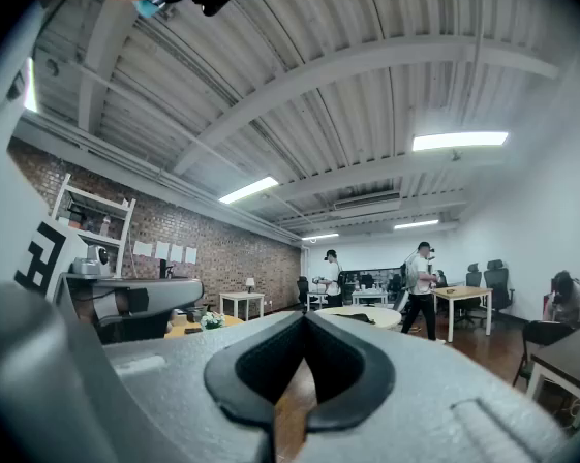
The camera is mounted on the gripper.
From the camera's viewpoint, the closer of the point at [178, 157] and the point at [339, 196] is the point at [178, 157].
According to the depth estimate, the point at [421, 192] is 3.05 meters from the camera.
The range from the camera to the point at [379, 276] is 5.07 meters.
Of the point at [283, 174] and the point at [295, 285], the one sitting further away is the point at [295, 285].
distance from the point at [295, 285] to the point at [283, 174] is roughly 4.49 meters
